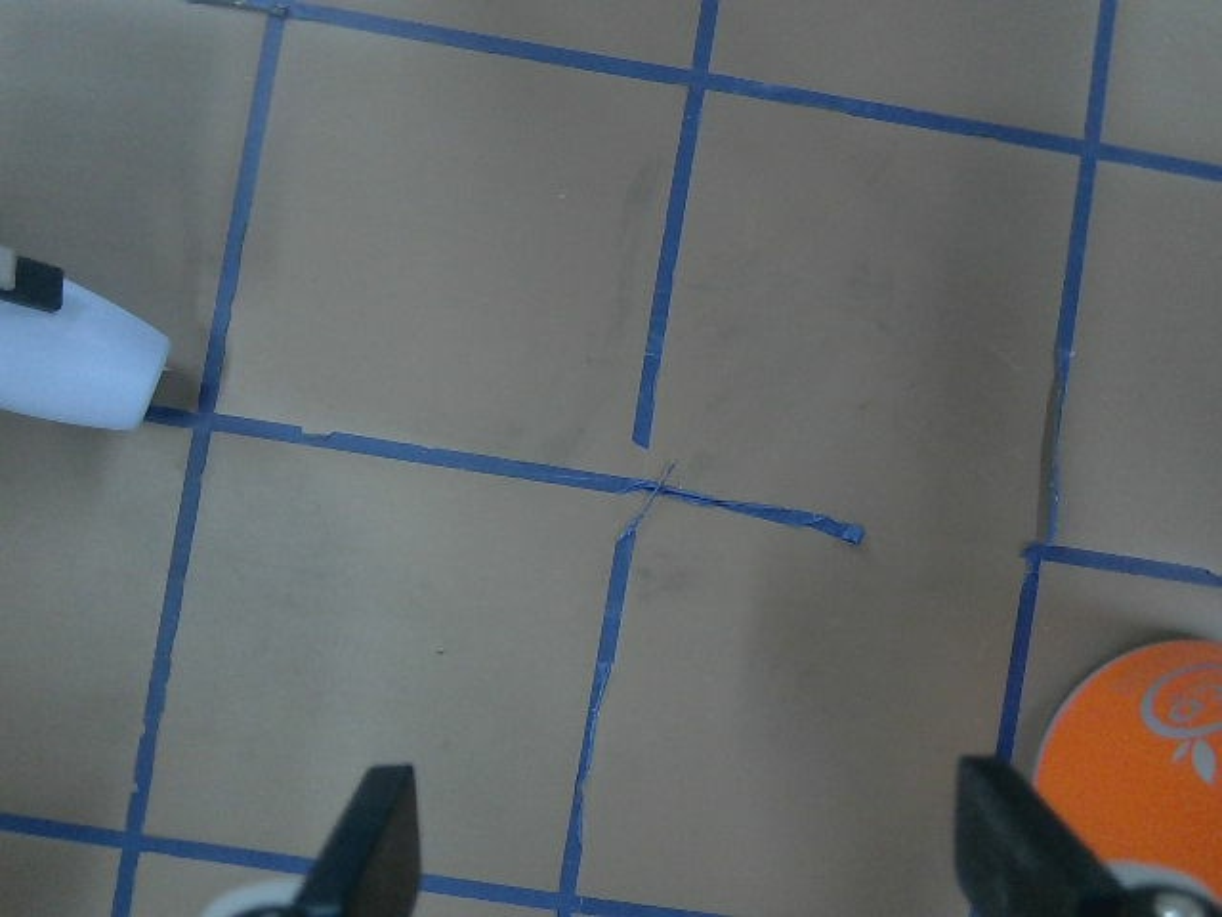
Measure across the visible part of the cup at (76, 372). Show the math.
Physical span ≈ 6.6 cm
Edges: (69, 421), (90, 293)
Span in pixels = √((90 - 69)² + (421 - 293)²) = 130 px
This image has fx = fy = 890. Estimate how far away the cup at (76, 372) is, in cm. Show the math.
Depth = focal length × physical span / span in pixels = 890 × 6.6 / 130 = 45.2 cm
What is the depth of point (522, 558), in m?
0.514
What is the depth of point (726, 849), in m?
0.516
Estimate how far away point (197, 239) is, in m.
0.509
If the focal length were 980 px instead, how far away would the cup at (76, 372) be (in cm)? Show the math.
Depth = focal length × physical span / span in pixels = 980 × 6.6 / 130 = 49.8 cm
